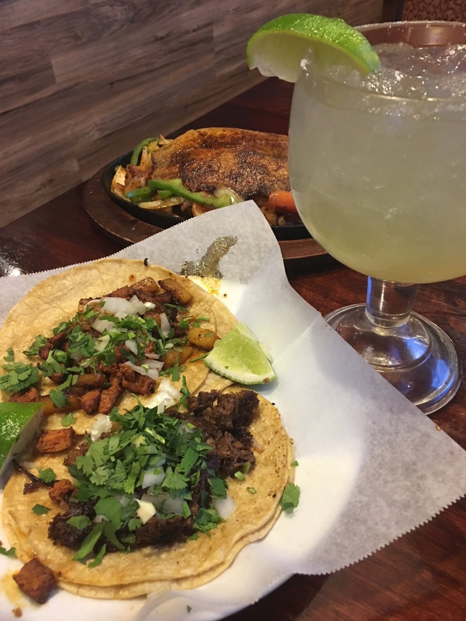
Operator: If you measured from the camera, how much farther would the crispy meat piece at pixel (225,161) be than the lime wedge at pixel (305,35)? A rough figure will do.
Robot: Just about 274 millimetres.
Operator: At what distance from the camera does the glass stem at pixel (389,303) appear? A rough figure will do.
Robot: Looks like 483 millimetres.
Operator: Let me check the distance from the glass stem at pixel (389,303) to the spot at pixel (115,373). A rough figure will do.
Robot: Roughly 174 millimetres in a straight line.
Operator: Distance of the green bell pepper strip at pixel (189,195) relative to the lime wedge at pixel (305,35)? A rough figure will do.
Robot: Roughly 265 millimetres in a straight line.
